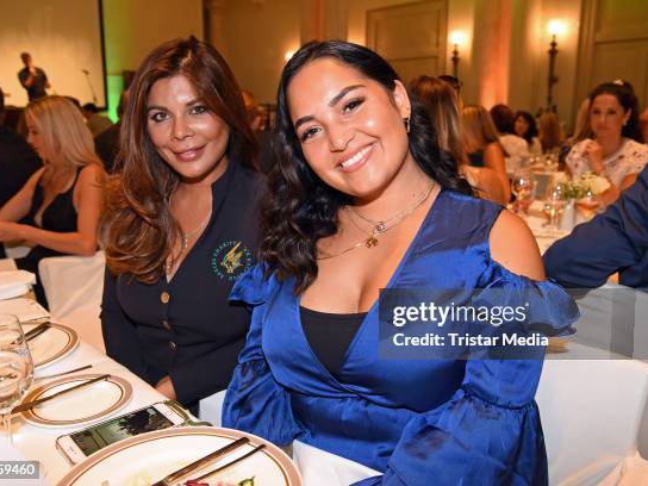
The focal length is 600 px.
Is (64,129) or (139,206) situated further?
(64,129)

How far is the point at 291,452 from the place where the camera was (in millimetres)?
1586

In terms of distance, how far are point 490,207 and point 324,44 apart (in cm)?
55

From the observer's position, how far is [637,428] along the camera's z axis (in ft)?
4.46

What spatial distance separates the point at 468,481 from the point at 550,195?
2.33m

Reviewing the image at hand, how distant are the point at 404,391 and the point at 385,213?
1.53 feet

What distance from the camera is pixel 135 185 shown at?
2.04 metres

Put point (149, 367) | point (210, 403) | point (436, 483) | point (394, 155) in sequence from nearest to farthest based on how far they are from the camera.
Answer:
1. point (436, 483)
2. point (394, 155)
3. point (210, 403)
4. point (149, 367)

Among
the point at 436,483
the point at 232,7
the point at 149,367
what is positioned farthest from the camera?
the point at 232,7

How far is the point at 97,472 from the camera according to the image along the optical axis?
100cm

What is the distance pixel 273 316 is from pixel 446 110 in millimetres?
2285

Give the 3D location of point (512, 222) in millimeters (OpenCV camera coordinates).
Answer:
(427, -47, 1369)

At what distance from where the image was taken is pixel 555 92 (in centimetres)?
1059

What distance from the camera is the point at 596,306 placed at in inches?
86.6

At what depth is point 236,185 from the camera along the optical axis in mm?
2011

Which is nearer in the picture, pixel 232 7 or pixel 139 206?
pixel 139 206

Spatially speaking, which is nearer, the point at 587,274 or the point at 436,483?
the point at 436,483

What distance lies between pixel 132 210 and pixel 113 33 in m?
11.6

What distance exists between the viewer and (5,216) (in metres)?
3.78

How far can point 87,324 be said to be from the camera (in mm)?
2935

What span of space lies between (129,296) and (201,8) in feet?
42.6

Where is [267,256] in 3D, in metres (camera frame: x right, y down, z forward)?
(-0.15, 0.04, 1.62)

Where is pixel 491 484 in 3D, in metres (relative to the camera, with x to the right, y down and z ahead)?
(0.34, 0.49, 1.24)
